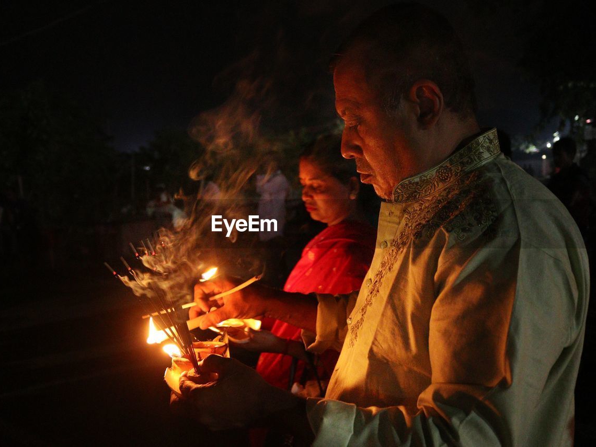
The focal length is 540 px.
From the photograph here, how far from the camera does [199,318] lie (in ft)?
7.19

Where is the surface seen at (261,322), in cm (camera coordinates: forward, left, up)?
(273, 19, -50)

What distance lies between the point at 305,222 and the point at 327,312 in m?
5.04

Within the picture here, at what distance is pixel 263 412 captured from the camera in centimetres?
124

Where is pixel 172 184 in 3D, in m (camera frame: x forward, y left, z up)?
(18.26, 4.27, 1.33)

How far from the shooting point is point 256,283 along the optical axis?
2.42 meters

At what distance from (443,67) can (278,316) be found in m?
1.42

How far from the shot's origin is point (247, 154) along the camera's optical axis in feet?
12.6

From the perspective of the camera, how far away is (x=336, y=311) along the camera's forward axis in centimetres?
210

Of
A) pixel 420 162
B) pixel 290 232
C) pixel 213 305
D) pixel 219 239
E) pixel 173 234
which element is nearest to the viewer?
pixel 420 162

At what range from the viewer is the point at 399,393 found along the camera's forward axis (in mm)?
1182

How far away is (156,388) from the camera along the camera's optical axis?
5.10 m

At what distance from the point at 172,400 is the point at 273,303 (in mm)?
878

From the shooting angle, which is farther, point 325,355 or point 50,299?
point 50,299

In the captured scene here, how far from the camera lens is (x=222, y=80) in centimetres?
290

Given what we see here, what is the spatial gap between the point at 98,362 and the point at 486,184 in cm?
570

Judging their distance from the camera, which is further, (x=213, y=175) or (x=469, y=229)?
(x=213, y=175)

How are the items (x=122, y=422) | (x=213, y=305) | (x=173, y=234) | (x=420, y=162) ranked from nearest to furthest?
(x=420, y=162), (x=213, y=305), (x=173, y=234), (x=122, y=422)

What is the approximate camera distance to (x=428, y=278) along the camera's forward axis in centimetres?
111

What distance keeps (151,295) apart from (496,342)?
1157mm

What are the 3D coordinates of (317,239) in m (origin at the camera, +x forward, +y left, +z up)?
(3.27, -0.12, -0.10)

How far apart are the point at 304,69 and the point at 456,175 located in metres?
1.51

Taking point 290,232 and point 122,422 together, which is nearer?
point 122,422
